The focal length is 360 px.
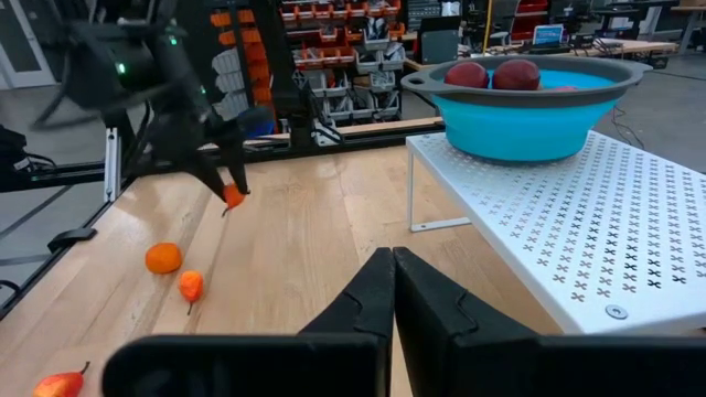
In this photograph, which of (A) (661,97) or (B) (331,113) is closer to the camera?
(B) (331,113)

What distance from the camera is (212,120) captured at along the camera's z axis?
0.418m

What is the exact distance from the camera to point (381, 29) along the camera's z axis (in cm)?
224.5

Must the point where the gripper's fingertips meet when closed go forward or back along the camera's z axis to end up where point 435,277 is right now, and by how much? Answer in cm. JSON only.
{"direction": "back", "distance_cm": 2.7}

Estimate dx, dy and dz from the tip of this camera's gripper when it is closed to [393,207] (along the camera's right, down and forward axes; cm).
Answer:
(5.1, -0.8, 46.5)

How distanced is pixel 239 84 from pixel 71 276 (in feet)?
8.347

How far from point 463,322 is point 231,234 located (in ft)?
1.709

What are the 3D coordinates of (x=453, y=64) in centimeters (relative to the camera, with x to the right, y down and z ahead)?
(12.0, -16.6, 43.2)

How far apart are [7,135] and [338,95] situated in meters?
1.884

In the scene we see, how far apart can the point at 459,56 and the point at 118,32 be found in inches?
91.21

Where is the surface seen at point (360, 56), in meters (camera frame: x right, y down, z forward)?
(0.035, -0.944, 2.333)

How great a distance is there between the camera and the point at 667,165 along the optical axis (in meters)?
0.336

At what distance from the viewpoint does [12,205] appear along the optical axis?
2.684 meters

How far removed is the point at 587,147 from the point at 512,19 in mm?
3882

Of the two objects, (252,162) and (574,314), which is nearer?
(574,314)

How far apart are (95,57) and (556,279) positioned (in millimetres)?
413

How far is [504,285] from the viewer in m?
0.408

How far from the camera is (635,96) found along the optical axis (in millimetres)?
4009

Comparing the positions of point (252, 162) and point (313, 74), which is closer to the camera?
point (252, 162)

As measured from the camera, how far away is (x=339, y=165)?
740 mm

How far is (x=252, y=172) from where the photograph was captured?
29.13 inches

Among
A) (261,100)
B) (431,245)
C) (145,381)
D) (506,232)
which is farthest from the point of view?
(261,100)

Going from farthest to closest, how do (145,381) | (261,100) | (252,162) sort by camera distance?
(261,100) → (252,162) → (145,381)

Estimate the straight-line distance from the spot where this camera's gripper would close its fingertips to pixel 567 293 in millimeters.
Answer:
149

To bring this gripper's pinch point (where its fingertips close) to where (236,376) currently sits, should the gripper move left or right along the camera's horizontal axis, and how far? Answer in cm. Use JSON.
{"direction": "left", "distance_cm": 2.2}

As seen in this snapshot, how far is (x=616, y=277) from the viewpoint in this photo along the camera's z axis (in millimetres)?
212

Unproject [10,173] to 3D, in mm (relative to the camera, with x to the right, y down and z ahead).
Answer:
(-699, -56, 721)
